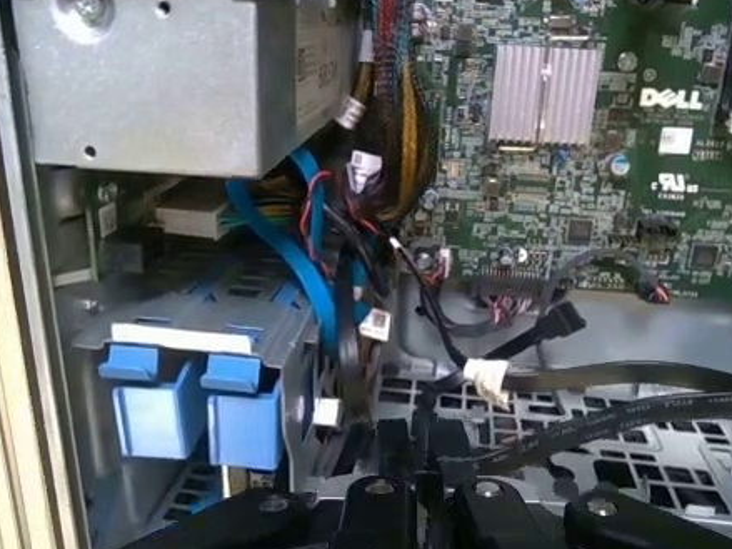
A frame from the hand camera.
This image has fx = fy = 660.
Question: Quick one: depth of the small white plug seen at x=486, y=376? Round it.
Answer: around 9 inches

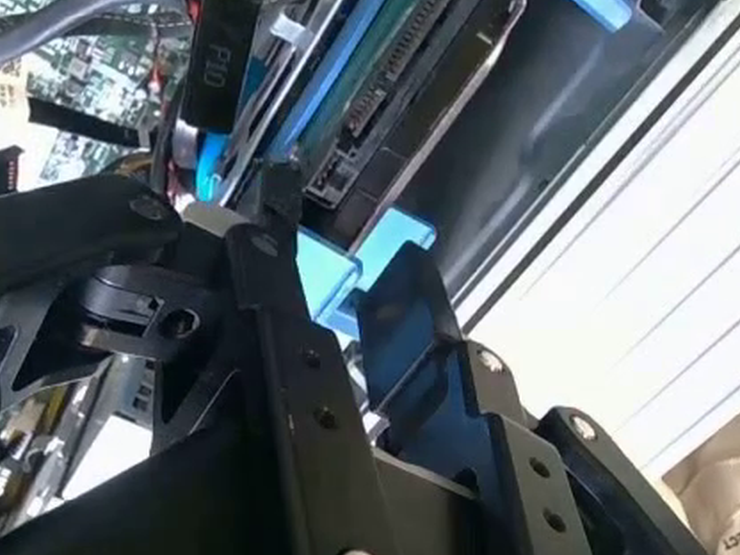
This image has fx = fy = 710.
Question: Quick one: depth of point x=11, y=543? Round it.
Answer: around 2 inches

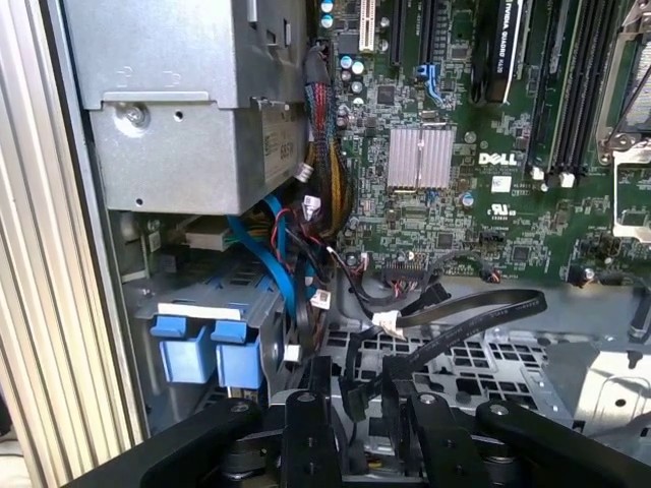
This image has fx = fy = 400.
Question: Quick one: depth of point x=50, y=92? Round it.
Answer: around 6 inches

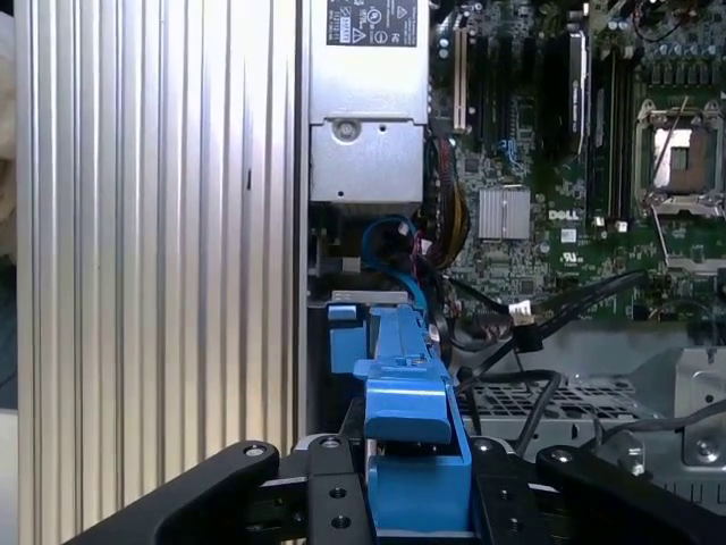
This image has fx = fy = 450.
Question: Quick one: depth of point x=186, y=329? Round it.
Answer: around 17 inches

